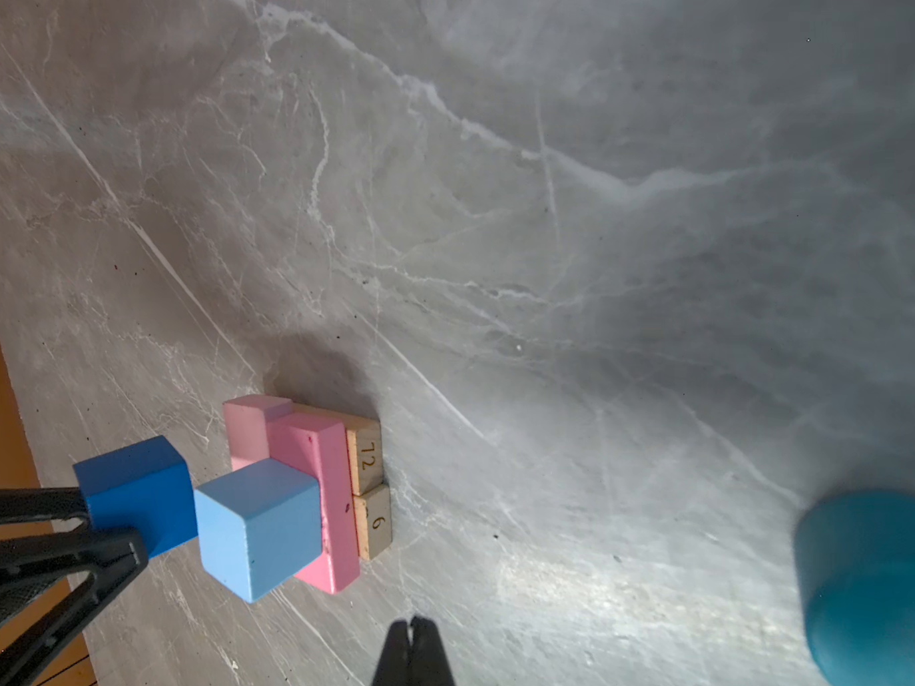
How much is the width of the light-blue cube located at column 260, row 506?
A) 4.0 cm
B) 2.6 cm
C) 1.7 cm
A
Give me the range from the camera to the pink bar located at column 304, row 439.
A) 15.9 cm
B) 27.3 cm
A
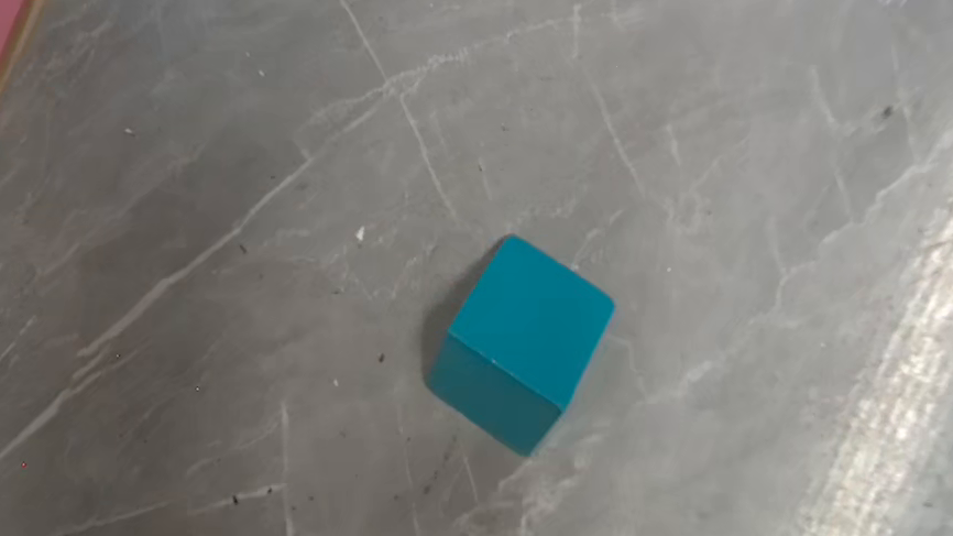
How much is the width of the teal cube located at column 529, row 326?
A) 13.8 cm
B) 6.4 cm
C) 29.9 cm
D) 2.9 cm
D
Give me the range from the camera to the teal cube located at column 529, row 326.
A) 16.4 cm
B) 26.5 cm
A
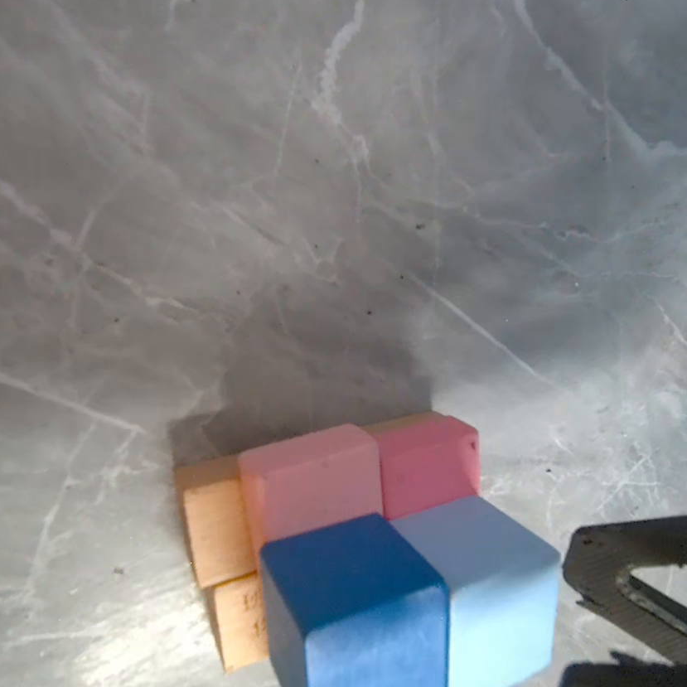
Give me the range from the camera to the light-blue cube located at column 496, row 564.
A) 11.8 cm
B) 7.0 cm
A
